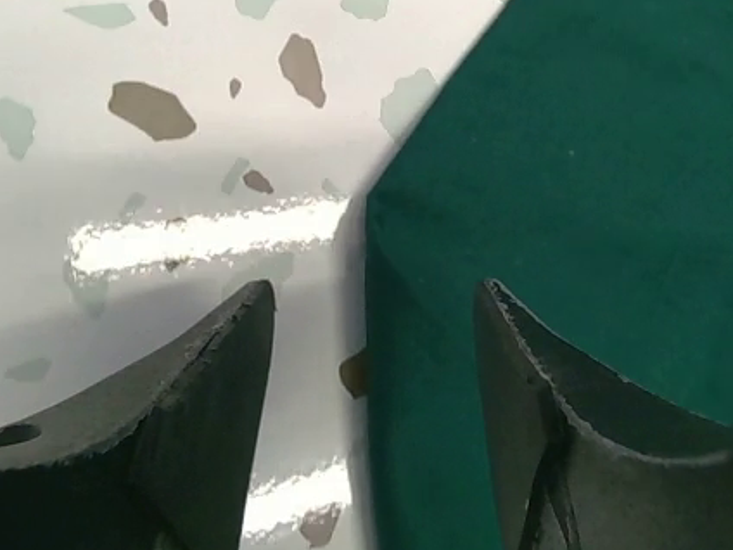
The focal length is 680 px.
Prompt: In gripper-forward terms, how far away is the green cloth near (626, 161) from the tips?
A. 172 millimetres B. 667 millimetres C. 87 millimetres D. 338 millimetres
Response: C

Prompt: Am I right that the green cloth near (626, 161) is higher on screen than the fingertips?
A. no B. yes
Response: B

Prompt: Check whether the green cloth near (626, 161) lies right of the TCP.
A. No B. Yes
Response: B

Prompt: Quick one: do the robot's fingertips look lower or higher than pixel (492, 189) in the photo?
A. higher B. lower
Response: B

